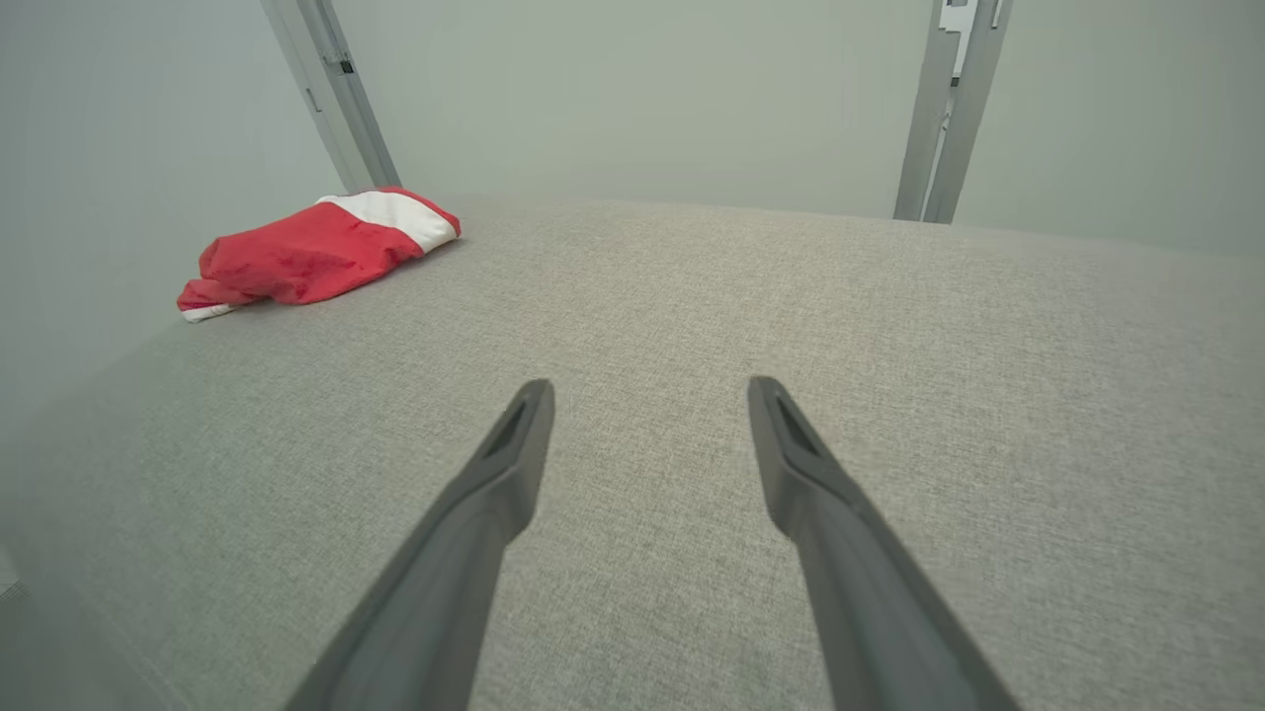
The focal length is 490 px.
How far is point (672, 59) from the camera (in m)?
0.676
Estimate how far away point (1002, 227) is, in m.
0.616
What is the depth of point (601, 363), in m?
0.274
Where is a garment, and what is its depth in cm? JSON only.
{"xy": [311, 256], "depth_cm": 38.2}
